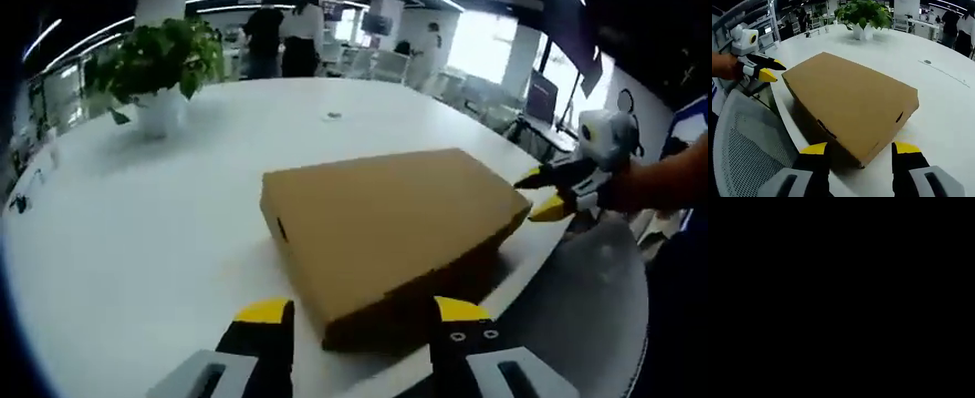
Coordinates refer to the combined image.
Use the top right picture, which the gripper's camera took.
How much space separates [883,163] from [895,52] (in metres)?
0.523

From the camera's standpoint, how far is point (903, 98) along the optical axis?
166 millimetres

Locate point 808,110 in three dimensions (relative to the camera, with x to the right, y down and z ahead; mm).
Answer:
(-59, 20, 181)

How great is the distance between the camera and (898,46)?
0.569m

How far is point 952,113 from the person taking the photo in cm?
20.1

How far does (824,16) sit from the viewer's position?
15.956 ft

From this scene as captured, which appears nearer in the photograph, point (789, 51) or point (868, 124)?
point (868, 124)

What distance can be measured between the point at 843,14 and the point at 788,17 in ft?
21.189

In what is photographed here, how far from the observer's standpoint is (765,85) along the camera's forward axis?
6.530ft

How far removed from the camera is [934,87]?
11.27 inches

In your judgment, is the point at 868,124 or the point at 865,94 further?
the point at 865,94

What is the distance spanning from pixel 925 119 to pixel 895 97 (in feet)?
0.433

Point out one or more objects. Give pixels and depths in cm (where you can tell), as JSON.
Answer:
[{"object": "mesh chair", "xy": [751, 150]}, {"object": "box", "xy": [851, 99], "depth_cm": 18.2}]

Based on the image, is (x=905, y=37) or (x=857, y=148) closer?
(x=857, y=148)

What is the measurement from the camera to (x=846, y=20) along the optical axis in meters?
0.608

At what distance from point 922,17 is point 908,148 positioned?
596.6cm

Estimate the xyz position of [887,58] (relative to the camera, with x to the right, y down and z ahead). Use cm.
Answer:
(19.3, -18.2, 45.8)

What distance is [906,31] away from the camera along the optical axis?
2.431 m
